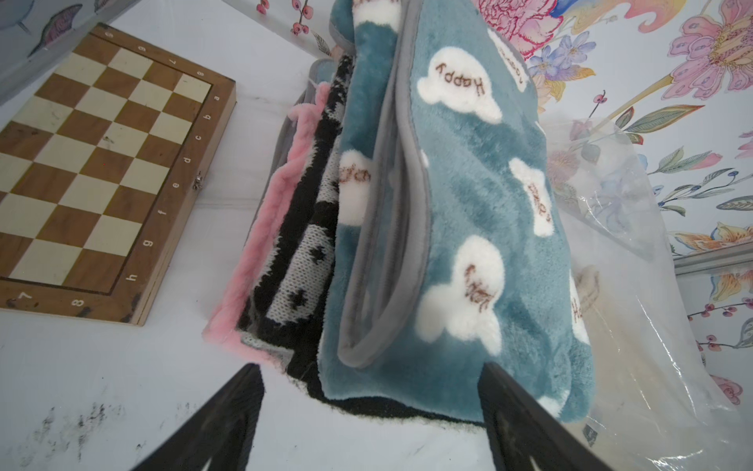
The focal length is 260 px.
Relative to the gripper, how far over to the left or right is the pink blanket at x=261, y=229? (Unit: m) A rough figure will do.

Maybe 0.09m to the left.

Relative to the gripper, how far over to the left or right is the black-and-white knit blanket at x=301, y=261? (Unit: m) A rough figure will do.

Maybe 0.05m to the left.

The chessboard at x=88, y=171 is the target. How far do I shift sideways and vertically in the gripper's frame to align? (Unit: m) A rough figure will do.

It's 0.22m to the left and 0.03m up in the gripper's frame.

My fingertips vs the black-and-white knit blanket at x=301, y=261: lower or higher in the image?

The fingertips are lower in the image.

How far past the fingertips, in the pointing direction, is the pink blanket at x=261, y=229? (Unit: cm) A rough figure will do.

14cm along the approach axis.

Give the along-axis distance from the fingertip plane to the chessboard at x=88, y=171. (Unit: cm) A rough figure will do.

14cm forward.

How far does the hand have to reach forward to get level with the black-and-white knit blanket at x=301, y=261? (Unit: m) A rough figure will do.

About 0.08m, forward only.

